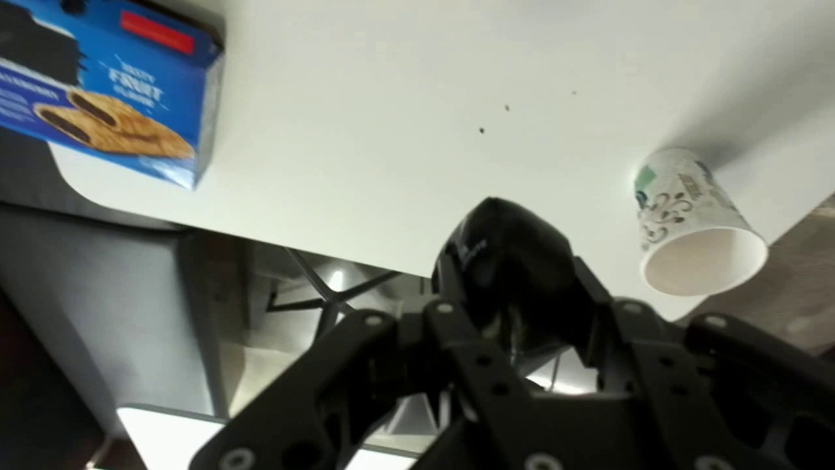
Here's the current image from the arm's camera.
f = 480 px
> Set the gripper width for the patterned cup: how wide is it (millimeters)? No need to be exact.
Approximately 122 mm.
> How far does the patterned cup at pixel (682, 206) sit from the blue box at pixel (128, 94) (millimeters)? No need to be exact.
About 443 mm apart.
